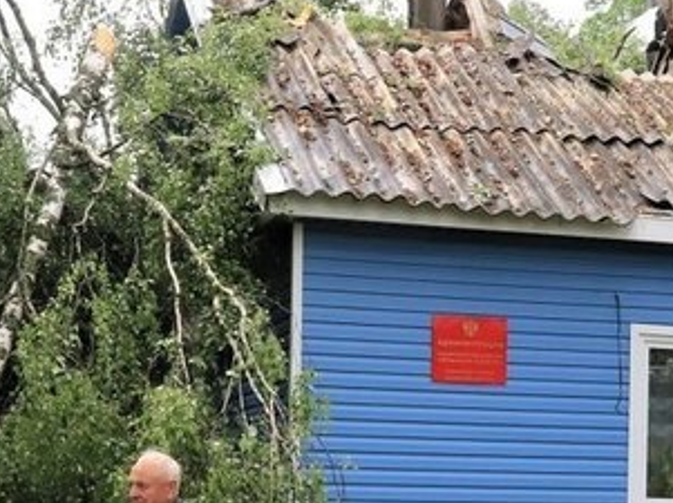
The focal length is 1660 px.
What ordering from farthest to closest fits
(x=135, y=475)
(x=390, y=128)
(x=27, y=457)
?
(x=390, y=128) → (x=27, y=457) → (x=135, y=475)

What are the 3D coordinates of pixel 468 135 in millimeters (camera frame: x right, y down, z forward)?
(1010, -886, 12784)

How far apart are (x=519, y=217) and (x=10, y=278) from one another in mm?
3895

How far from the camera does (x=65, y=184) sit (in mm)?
12711

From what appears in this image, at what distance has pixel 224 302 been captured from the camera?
11137mm

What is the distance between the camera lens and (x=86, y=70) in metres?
13.9

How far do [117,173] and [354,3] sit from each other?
520cm

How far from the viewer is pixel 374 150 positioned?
1209cm

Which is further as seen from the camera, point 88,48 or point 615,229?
point 88,48

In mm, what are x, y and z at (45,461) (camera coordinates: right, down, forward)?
(-1833, 1327, 10515)

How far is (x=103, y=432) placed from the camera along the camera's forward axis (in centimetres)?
1049

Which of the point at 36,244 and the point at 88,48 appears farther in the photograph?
the point at 88,48

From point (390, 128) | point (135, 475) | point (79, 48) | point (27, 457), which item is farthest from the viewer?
point (79, 48)

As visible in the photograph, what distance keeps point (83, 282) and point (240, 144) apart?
5.28ft

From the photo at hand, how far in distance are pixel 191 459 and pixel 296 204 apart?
2112mm

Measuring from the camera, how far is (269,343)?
34.7ft

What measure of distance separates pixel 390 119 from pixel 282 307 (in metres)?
1.75

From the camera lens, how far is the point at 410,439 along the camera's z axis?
11.7 metres

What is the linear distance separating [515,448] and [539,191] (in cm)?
187

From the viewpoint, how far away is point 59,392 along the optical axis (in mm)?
10458

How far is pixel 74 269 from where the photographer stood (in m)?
11.2

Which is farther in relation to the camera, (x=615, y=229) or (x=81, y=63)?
(x=81, y=63)

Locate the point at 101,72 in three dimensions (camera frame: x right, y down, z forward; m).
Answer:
(-1.90, -1.44, 13.77)
